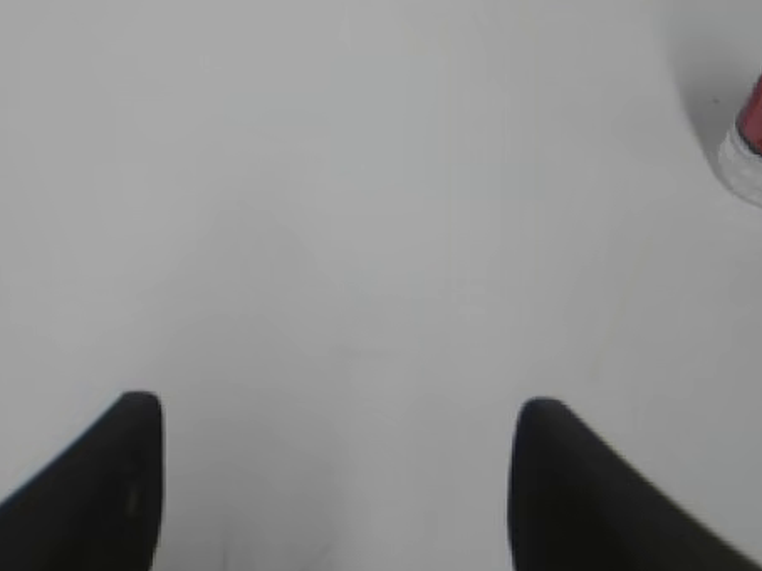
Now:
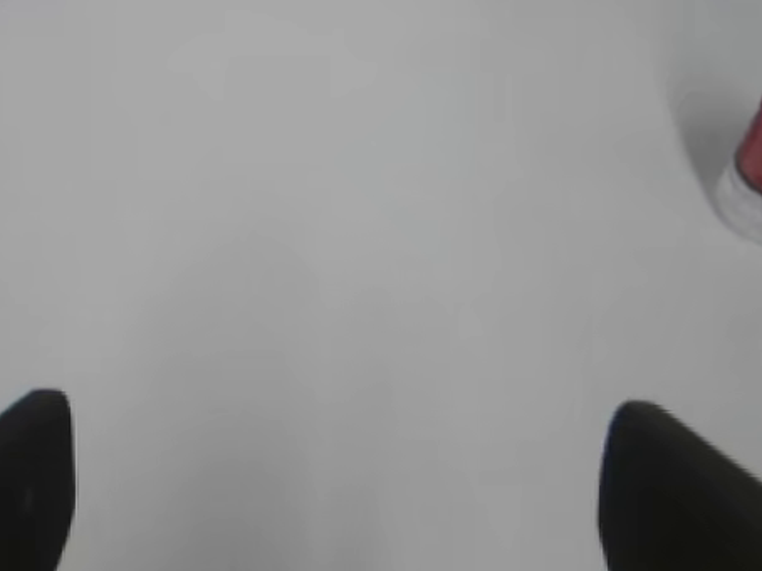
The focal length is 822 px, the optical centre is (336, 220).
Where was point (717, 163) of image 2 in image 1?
[719, 129]
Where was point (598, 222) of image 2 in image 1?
[598, 188]
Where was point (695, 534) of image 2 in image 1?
on the gripper
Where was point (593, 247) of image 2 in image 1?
[593, 213]
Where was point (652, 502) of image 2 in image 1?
on the gripper
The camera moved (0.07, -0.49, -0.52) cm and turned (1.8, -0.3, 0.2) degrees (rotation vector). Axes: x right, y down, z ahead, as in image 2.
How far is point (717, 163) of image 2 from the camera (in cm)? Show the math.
Same point in image 1: (719, 129)
Lens distortion: small
Corrected for the turn = (719, 129) rotated by (-1.8, 0.3, -0.2) degrees = (723, 154)
Shift in y = 154 − 163 = -9 px, too small to triangulate
Estimated depth ≈ 51.6 cm
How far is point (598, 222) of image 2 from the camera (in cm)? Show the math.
Same point in image 1: (598, 188)
Lens distortion: small
Corrected for the turn = (598, 188) rotated by (-1.8, 0.3, -0.2) degrees = (602, 213)
Shift in y = 213 − 222 = -9 px, too small to triangulate
Estimated depth ≈ 47.4 cm
